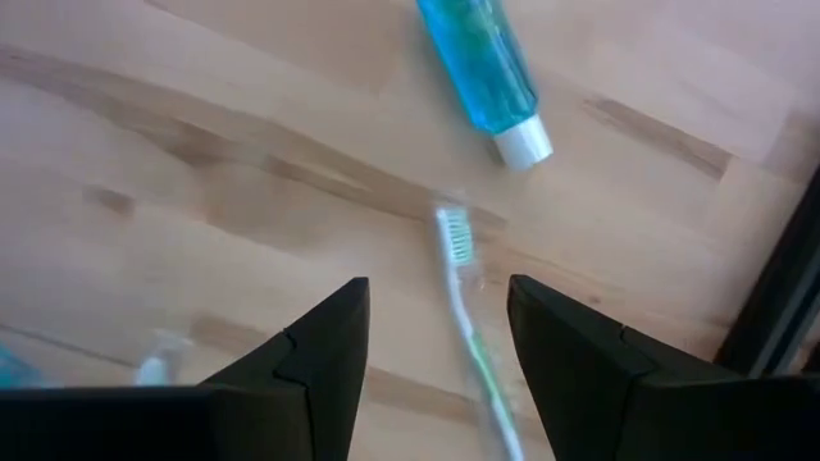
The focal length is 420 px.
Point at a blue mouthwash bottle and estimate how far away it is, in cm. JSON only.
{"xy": [468, 26], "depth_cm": 18.1}
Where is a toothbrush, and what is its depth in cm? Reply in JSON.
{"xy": [451, 215], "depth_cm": 20.8}
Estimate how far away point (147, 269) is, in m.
0.21
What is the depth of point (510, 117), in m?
0.19
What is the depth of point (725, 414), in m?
0.05
